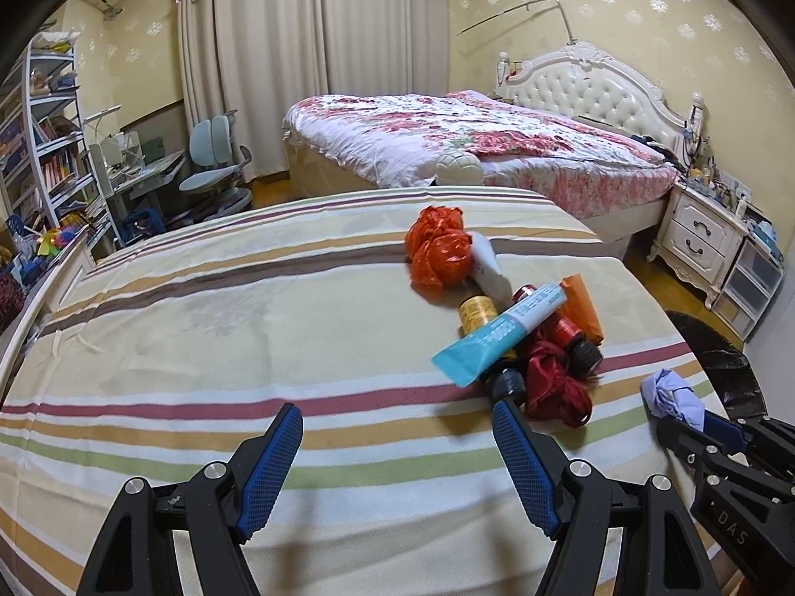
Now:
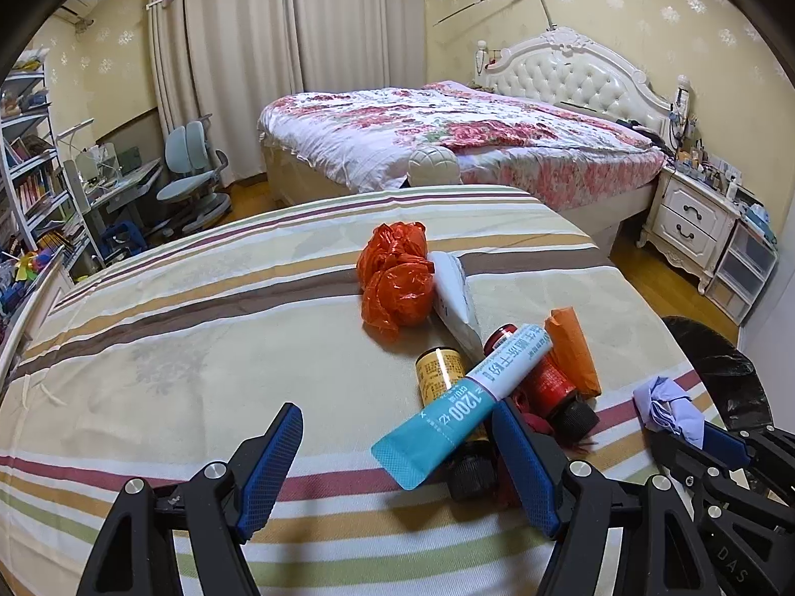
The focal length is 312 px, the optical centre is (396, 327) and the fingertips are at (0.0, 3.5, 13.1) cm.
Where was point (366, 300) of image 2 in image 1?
[416, 262]
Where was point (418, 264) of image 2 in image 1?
[461, 235]
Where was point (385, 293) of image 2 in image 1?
[433, 256]
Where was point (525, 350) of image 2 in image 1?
[546, 299]
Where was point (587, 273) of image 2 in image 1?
[594, 261]
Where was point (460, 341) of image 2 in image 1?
[492, 295]
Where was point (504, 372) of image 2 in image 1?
[531, 311]
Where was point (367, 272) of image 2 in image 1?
[417, 242]
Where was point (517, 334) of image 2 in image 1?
[539, 290]
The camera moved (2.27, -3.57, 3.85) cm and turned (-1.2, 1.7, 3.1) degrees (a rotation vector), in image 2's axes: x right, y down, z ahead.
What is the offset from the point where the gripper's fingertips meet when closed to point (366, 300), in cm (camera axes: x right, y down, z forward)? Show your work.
In image 1: (416, 262)
Lens distortion: small
Corrected for the turn = (416, 262) rotated by (1.2, -1.7, -3.1) degrees = (403, 255)
Shift in y = 255 - 300 = -45 px
Pixels from centre = 255 - 327 = -72 px
Depth = (focal length * move down - pixels from centre * move ahead) / shift = (312 * (-3.57) - (-72) * 3.85) / (-45) = (-1113.84 - (-277.2)) / (-45) = -836.64 / (-45) = 18.6 cm
Right of the camera = (x - centre x) * depth / focal length = (366 - 396) * 18.6 / 312 = -1.8 cm
Down from the camera = (y - centre y) * depth / focal length = (300 - 327) * 18.6 / 312 = -1.6 cm
Offset = (right, down, depth) - fingertips = (-1.8, -1.6, 18.6) - (0.0, 3.5, 13.1) = (-1.8, -5.1, 5.5) cm
Between the fingers? no
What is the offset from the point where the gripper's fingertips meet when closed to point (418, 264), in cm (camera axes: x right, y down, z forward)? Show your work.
In image 1: (461, 235)
Lens distortion: too large to triangulate
Depth ≈ 16.8 cm
Right of the camera = (x - centre x) * depth / focal length = (418 - 396) * 16.8 / 312 = 1.2 cm
Down from the camera = (y - centre y) * depth / focal length = (264 - 327) * 16.8 / 312 = -3.4 cm
Offset = (right, down, depth) - fingertips = (1.2, -3.4, 16.8) - (0.0, 3.5, 13.1) = (1.2, -6.9, 3.7) cm
Between the fingers? no
